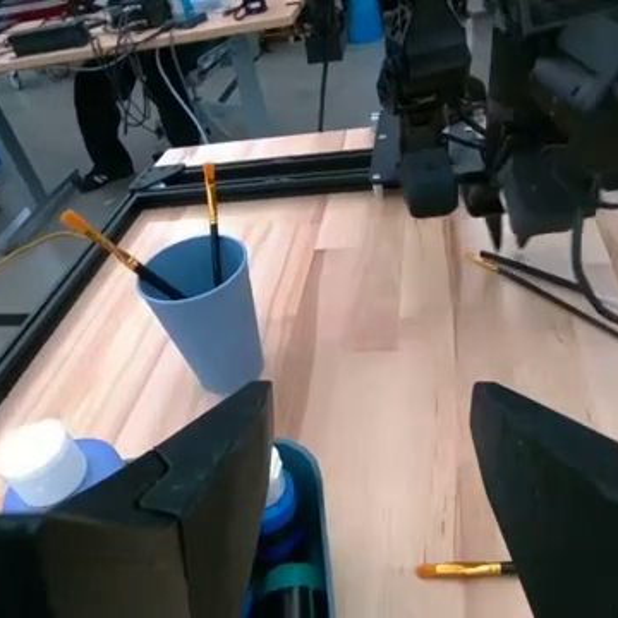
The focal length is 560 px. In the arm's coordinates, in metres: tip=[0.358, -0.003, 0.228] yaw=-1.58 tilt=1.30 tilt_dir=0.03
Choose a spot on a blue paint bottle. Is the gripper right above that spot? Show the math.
Blue paint bottle: at (48, 464)
Where the gripper would land: below the image
Error right in the image: about -0.126 m
Error up in the image: about 0.058 m
Image right, in the arm's axes = (cos(yaw), sin(yaw)) = (cos(-1.58), sin(-1.58)) = (-0.009, -1.000)
Image up, in the arm's axes = (-sin(yaw), cos(yaw)) = (1.000, -0.009)
Move = error right * image right + error up * image up = -0.126 * (-0.009, -1.000) + 0.058 * (1.000, -0.009) = (0.059, 0.125) m
New position = tip + move = (0.358, -0.003) + (0.059, 0.125) = (0.417, 0.122) m
Length of the move = sqrt(0.059^2 + 0.125^2) = 0.138 m
Lined up (within 0.02 m)? 0.138 >= 0.02, so no
